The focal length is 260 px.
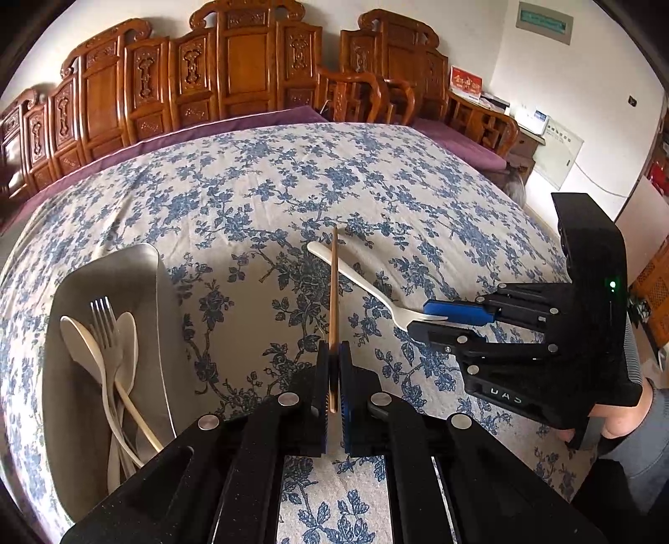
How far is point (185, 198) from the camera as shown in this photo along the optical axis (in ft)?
0.979

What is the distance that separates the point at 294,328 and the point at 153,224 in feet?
0.767

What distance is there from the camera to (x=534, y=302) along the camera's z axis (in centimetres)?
15.2

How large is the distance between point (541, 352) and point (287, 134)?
0.552 metres

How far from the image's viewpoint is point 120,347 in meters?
0.146

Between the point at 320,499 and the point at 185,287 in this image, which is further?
the point at 185,287

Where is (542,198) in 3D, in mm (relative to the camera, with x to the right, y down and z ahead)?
(1431, -593, 1252)

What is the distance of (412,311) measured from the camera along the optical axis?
220mm

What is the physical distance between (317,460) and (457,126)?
65.13 inches

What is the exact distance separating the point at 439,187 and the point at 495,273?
0.630 feet

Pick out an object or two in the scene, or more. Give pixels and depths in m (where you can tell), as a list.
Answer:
- brown wooden chopstick [333,289]
- white plastic fork [360,280]: 0.231 m
- grey tray [71,402]
- blue floral cloth [251,188]: 0.320 m

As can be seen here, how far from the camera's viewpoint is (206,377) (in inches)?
6.49

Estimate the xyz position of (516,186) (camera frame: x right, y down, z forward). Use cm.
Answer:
(123.3, -66.2, 132.6)

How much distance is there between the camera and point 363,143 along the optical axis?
471mm

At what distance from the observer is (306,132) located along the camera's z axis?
0.486 metres

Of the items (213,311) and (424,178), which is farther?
(424,178)

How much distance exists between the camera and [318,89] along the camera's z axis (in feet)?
3.086

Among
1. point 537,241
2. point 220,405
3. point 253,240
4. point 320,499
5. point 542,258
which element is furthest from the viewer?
point 537,241
